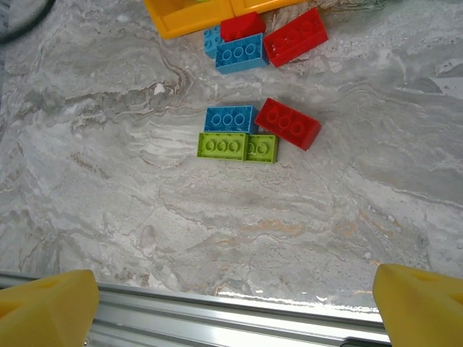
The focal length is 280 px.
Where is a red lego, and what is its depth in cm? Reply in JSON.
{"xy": [304, 32], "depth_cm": 30.0}
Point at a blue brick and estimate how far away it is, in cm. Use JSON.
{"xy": [244, 53], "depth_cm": 33.8}
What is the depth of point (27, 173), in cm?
58.9
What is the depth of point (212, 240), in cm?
35.2
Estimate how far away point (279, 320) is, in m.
0.30
